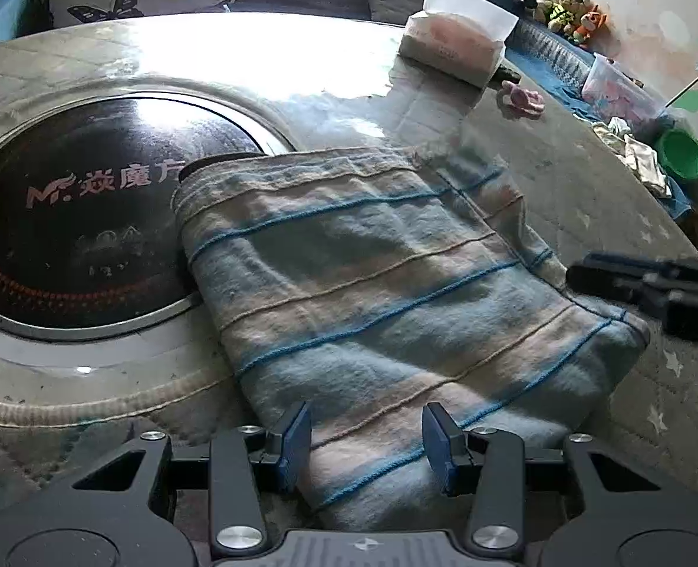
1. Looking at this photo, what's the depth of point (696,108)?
Around 1268mm.
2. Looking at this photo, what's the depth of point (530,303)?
Around 224mm.
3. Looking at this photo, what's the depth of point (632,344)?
Around 209mm.
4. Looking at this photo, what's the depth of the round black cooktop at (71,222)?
Around 226mm.
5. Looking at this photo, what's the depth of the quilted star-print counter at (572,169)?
Around 435mm.
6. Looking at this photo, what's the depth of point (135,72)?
Around 343mm.
